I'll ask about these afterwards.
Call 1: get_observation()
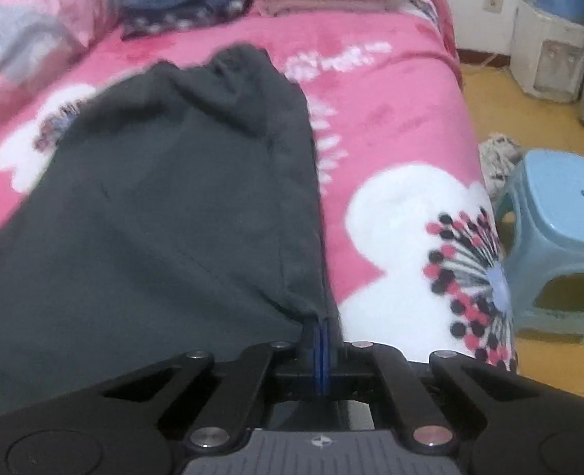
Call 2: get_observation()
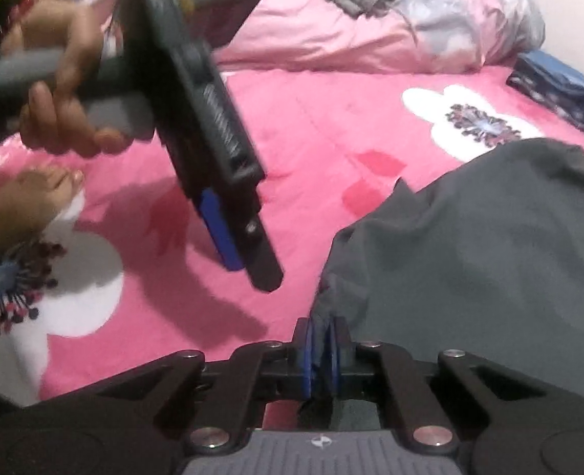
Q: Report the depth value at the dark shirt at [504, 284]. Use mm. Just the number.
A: 265
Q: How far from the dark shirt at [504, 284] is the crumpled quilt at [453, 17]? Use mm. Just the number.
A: 552
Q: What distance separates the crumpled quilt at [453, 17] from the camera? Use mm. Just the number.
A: 574
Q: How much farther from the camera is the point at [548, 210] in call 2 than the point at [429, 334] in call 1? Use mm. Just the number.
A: 142
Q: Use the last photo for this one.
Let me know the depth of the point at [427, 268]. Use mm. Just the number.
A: 269
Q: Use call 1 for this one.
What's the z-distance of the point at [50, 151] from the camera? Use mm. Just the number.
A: 381
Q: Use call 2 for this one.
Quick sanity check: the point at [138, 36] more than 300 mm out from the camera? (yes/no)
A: no
